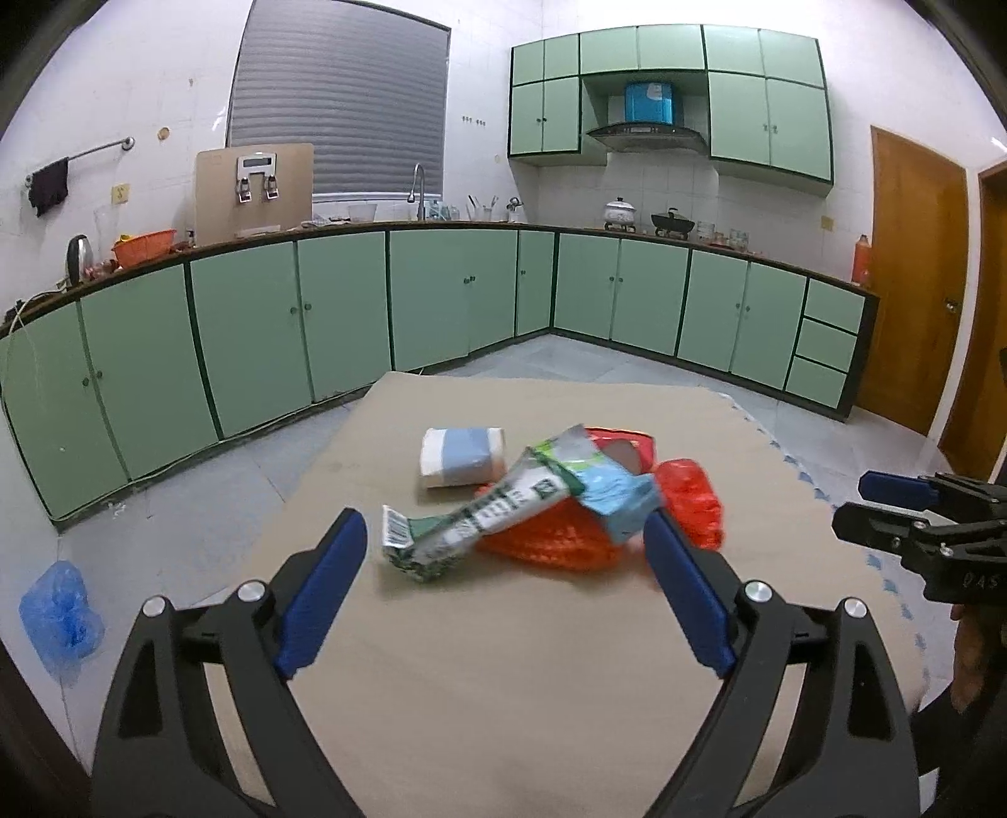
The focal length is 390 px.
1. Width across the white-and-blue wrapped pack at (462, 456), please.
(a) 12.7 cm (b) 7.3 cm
b
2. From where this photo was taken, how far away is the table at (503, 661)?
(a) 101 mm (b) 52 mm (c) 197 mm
c
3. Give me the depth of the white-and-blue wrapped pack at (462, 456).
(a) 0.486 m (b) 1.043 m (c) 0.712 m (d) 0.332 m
d
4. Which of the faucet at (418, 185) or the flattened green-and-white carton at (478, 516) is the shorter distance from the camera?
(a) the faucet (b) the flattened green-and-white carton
b
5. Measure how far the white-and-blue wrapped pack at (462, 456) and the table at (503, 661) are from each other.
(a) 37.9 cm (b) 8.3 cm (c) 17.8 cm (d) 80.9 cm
c
